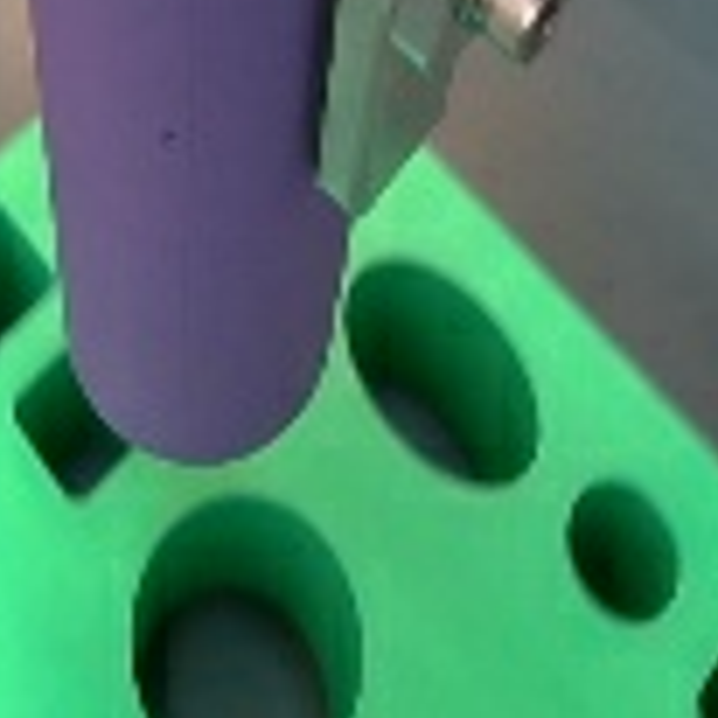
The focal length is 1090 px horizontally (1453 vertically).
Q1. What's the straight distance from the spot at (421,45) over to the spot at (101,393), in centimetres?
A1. They're about 8.4 cm apart.

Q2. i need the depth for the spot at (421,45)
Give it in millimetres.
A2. It's 118 mm away.

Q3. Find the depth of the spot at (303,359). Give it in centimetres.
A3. Around 17.5 cm.

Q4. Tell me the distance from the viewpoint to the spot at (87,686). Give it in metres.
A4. It's roughly 0.239 m from the lens.

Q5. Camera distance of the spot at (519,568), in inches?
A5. 10.6 in or so.

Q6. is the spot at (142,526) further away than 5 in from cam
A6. Yes

